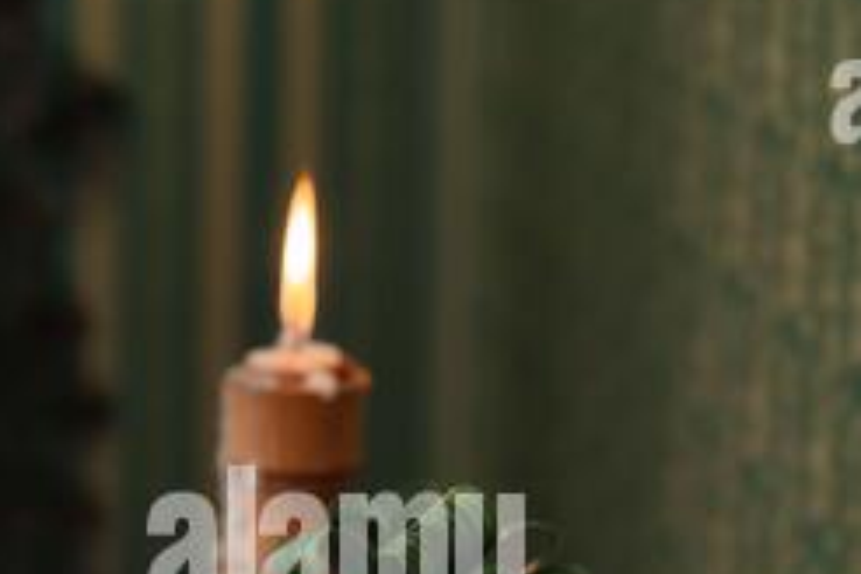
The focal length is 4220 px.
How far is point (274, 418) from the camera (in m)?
1.14
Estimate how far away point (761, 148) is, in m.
1.27
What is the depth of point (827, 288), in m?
1.20
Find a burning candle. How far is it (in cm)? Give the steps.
Location: (295, 386)
Opposite edges: (243, 572), (306, 176)
Size in pixels = √((306 - 243)² + (572 - 176)²) = 401 px
Actual size ≈ 10.8 cm
Distance = focal length · actual size / size in pixels = 4220 · 10.8 / 401 = 113.7 cm
